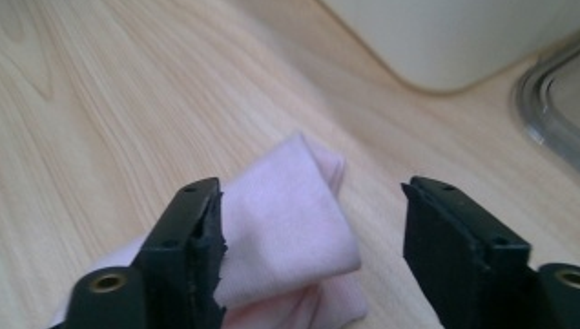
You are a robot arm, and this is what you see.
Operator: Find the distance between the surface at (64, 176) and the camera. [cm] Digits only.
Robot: 16.2
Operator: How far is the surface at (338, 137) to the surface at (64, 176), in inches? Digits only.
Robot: 4.6
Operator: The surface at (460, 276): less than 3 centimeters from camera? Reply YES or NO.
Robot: NO.
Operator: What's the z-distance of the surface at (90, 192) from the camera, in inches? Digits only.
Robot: 6.2
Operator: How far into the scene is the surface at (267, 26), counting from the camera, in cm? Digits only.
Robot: 21.3
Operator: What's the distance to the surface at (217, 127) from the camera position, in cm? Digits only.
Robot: 17.7
